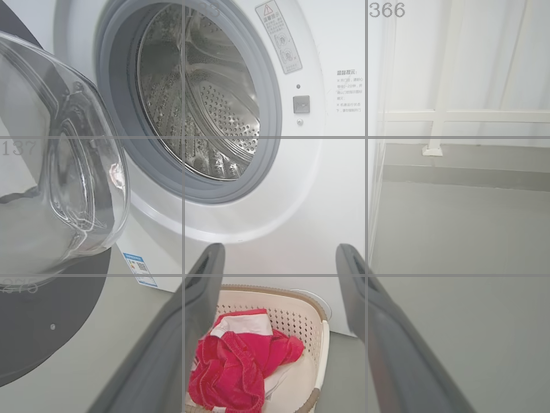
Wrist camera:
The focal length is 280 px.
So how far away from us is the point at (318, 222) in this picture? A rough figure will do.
around 19 inches
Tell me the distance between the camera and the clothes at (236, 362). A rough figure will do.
around 19 inches
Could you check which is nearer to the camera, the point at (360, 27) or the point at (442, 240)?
the point at (360, 27)
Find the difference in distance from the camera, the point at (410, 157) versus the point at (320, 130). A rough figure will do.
around 35 inches
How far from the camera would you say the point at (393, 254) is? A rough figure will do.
around 34 inches
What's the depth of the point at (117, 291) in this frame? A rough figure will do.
around 33 inches
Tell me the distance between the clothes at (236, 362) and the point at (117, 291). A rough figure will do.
around 22 inches
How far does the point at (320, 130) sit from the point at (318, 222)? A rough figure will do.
around 6 inches
